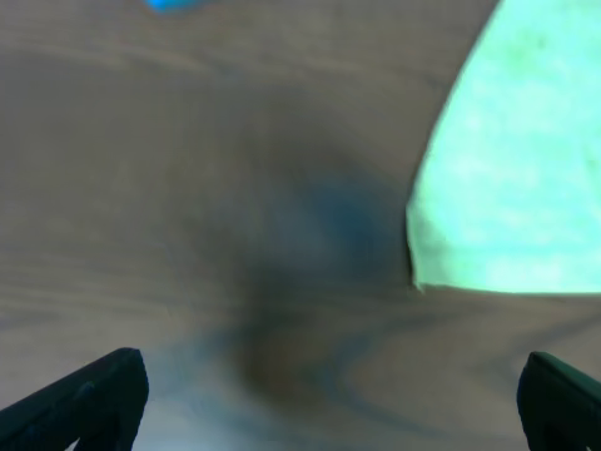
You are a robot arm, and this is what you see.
Q: Estimate the left/right move needed to align the gripper with the green cloth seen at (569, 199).
A: 18.1 centimetres right
Q: Teleop check — nudging the hand 50 centimetres forward, would it still be short of the green cloth? Return a boolean.
A: false
